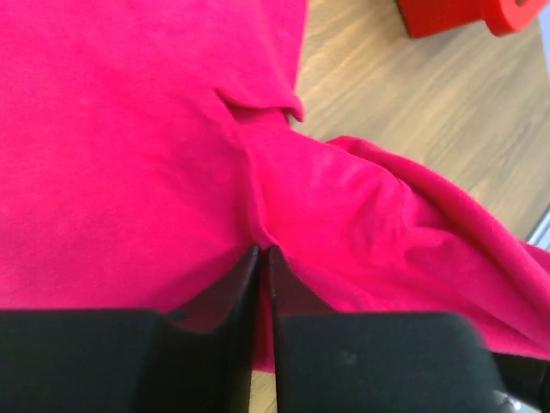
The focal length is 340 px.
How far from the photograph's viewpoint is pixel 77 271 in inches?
5.84

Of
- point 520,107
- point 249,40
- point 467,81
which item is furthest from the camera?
point 520,107

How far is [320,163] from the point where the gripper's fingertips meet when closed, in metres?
0.052

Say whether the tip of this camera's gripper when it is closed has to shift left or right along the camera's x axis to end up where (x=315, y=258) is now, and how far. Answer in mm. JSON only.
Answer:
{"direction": "right", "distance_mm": 25}

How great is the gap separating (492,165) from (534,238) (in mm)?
145

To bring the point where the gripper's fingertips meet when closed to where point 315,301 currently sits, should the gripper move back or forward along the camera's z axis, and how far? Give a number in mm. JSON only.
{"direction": "back", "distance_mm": 65}

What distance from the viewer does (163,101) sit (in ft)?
0.519

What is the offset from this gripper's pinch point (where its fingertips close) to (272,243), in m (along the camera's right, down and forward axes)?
(0.004, -0.004, 0.004)

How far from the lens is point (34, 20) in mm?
137

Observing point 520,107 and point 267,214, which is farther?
point 520,107

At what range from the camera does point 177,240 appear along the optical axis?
0.162 meters

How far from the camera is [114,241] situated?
0.505ft

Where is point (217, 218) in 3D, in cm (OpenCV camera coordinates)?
(-2.9, 0.4, 16.5)

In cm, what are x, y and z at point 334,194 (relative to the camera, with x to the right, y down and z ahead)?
(2.8, -0.8, 16.3)

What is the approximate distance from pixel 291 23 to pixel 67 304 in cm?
19.2

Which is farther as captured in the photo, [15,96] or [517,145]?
[517,145]

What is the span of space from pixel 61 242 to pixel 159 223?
4.2 cm

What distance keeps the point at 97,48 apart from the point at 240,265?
116mm

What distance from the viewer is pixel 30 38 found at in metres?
0.137

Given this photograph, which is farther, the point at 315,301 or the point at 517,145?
the point at 517,145

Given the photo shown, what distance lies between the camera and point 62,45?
0.142 m

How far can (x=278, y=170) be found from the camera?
0.519 ft

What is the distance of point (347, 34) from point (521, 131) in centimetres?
26.9

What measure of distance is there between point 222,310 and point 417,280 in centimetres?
11.9

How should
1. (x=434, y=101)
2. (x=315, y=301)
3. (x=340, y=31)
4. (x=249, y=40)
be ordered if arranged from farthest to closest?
(x=434, y=101) → (x=340, y=31) → (x=249, y=40) → (x=315, y=301)

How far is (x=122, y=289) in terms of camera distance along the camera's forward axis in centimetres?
15.4

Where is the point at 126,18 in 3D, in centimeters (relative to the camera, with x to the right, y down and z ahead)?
(-6.8, -8.7, 15.1)
